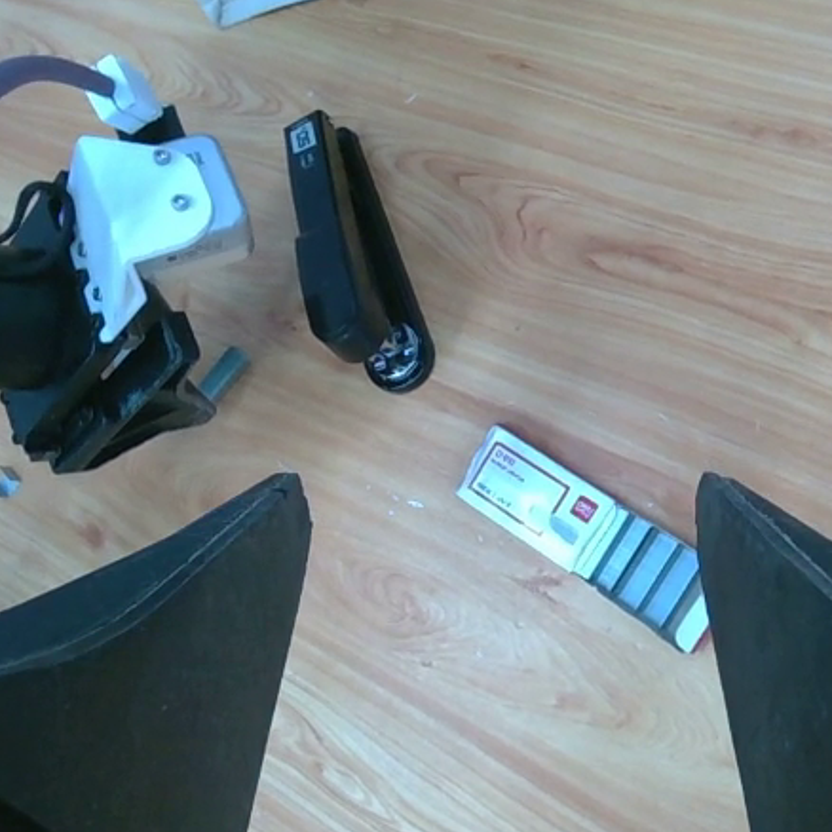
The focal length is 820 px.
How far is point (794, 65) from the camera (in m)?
0.38
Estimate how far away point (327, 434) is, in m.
0.43
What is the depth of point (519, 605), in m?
0.38
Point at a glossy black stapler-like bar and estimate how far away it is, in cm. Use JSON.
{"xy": [365, 320], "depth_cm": 35.9}
